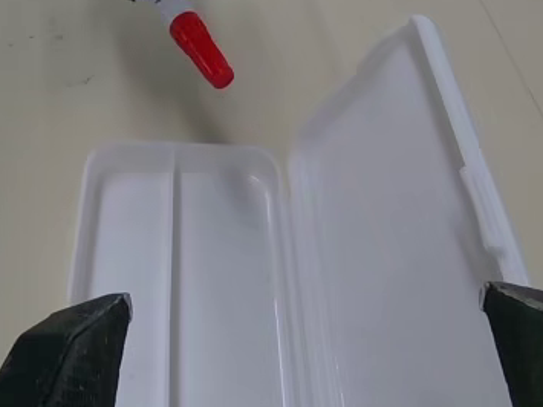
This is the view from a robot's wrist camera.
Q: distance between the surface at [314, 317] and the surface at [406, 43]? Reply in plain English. 109 mm
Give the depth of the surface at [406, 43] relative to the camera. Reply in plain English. 223 mm from the camera.
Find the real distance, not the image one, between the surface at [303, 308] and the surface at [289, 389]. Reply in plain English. They're about 36 mm apart.
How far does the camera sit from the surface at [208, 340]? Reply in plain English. Approximately 229 mm.
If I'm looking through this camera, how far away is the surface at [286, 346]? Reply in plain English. Looks like 232 mm.
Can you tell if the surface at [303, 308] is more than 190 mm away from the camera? Yes.
